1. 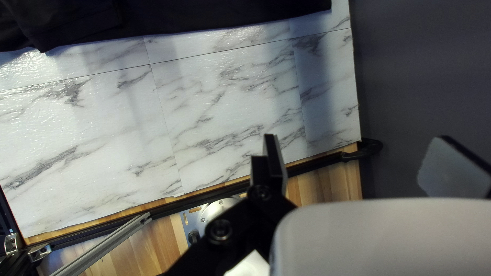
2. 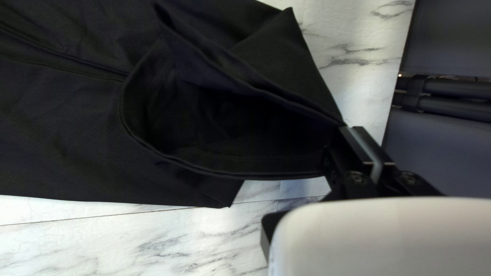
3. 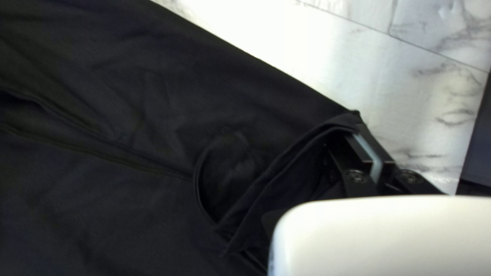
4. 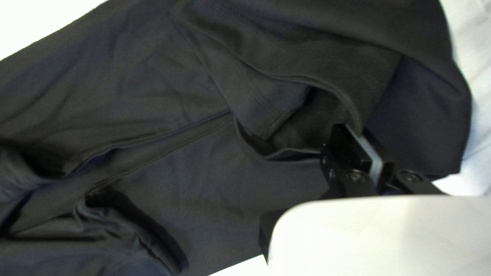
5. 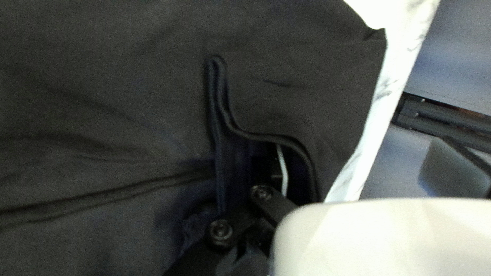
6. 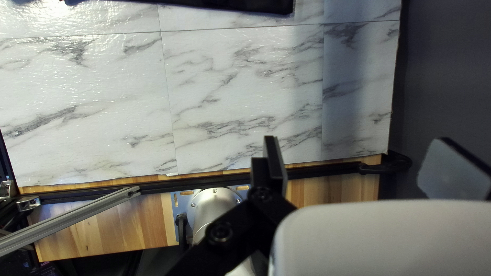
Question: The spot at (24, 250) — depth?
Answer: 0.556 meters

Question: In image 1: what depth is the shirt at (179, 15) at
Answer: 0.510 meters

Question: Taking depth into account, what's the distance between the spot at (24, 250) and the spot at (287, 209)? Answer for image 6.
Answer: 0.681 meters

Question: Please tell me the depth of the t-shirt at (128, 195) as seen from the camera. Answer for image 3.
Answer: 0.209 meters

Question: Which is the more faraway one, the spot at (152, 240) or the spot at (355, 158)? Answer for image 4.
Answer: the spot at (152, 240)

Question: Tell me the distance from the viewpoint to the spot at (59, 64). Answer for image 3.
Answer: 0.184 meters

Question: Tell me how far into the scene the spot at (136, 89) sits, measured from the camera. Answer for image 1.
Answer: 0.519 meters

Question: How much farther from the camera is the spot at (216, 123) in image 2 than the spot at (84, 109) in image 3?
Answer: 0.091 meters

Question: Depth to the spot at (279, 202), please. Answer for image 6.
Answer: 0.101 meters

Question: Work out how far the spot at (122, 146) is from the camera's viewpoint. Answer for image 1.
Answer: 0.529 meters

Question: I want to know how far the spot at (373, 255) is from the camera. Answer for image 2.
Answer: 0.065 meters

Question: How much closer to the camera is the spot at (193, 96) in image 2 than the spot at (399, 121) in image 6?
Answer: 0.331 meters

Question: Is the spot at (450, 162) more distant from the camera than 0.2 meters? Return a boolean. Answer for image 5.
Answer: false

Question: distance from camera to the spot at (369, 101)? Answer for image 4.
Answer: 0.161 meters

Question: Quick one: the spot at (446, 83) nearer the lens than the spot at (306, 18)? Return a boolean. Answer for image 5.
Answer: false

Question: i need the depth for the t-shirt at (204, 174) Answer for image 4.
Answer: 0.228 meters

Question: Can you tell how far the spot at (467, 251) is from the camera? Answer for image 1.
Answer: 0.065 meters

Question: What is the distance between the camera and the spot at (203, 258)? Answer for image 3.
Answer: 0.236 meters

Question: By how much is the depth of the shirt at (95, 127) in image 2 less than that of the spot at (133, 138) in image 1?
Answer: 0.275 meters

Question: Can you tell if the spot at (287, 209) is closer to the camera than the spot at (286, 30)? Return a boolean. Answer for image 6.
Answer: true

